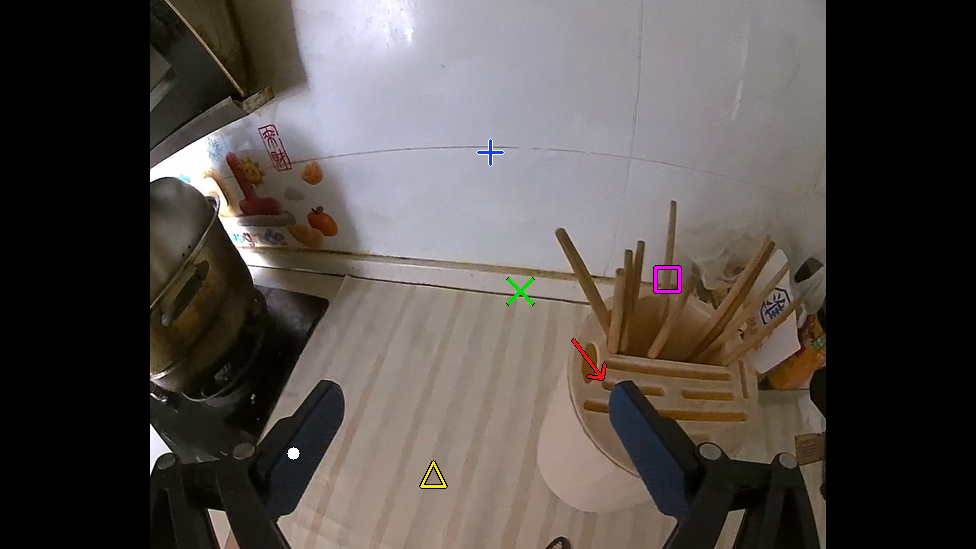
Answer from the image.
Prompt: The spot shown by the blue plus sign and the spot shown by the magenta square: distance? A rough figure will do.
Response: They're about 23 cm apart.

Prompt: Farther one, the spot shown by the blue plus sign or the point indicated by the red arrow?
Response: The spot shown by the blue plus sign is deeper.

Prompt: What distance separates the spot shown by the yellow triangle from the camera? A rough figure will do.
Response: Around 31 cm.

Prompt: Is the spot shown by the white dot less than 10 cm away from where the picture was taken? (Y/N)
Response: Y

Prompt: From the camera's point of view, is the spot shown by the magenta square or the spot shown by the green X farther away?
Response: Looks like the spot shown by the green X.

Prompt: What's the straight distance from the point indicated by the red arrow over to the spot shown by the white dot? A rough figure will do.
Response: About 17 cm, straight-line.

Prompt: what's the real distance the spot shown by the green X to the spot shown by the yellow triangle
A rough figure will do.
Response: approx 28 cm

